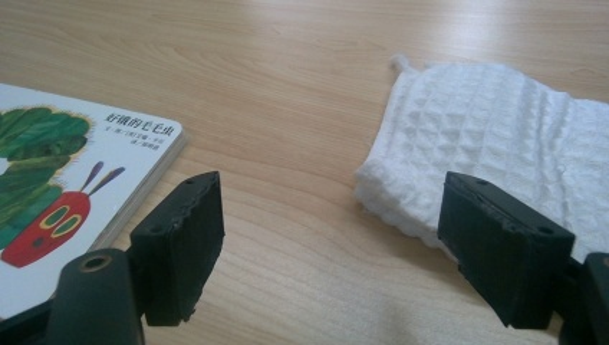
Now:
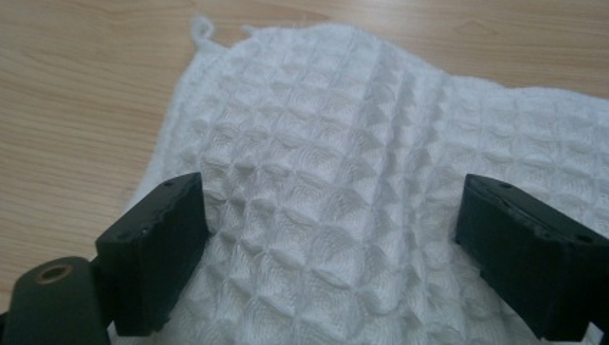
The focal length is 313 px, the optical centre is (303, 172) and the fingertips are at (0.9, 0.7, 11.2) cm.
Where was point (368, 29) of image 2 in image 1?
[514, 68]
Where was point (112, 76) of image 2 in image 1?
[344, 83]
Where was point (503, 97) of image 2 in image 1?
out of view
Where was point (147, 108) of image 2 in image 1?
[369, 99]
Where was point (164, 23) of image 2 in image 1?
[369, 58]
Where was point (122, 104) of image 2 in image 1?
[354, 96]
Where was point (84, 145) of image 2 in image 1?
[336, 114]
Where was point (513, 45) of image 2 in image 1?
out of view
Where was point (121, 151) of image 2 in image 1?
[359, 119]
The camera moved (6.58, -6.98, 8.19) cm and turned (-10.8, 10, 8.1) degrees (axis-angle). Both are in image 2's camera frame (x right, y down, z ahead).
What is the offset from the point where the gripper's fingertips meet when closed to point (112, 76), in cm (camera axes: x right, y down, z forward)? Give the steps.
Match in image 1: (344, 83)
Lens distortion: small
With the camera's turn undone = (344, 83) rotated by (10.8, -10, -8.1) degrees = (272, 14)
Shift in x = 272 − 112 = 160 px
Pixels from centre = 272 − 303 = -31 px
Depth = (focal length × move right − pixels from centre × move ahead) ÷ shift = (313 × 6.58 − (-31) × 8.19) ÷ 160 = (2059.54 − (-253.89)) ÷ 160 = 2313.43 ÷ 160 = 14.5 cm
Right of the camera = (x − centre x) × depth ÷ focal length = (112 − 303) × 14.5 ÷ 313 = -8.8 cm
Down from the camera = (y − centre y) × depth ÷ focal length = (76 − 172) × 14.5 ÷ 313 = -4.4 cm
From the fingertips = (right, down, depth) − fingertips = (-8.8, -4.4, 14.5) − (0.9, 0.7, 11.2) = (-9.7, -5.1, 3.3) cm
Between the fingers? no
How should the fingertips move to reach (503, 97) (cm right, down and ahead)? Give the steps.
Match in image 1: out of view, so can't triangulate
Depth by eye ≈ 12.3 cm
Right of the camera = (x − centre x) × depth ÷ focal length = (503 − 303) × 12.3 ÷ 313 = 7.9 cm
Down from the camera = (y − centre y) × depth ÷ focal length = (97 − 172) × 12.3 ÷ 313 = -2.9 cm
From the fingertips = (right, down, depth) − fingertips = (7.9, -2.9, 12.3) − (0.9, 0.7, 11.2) = (7.0, -3.6, 1.1) cm
Between the fingers? no
